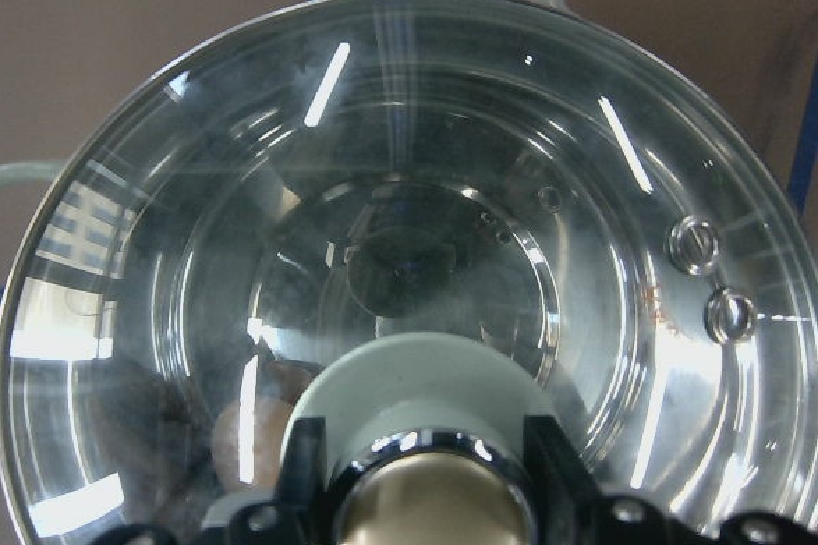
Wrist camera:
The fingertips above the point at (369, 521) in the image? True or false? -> true
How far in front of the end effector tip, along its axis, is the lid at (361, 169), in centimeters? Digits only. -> 11.2
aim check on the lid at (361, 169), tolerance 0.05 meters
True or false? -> false
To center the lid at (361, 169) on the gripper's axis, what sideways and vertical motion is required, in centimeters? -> left 1.8, up 6.7
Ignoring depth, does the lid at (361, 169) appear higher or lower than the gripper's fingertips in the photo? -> higher
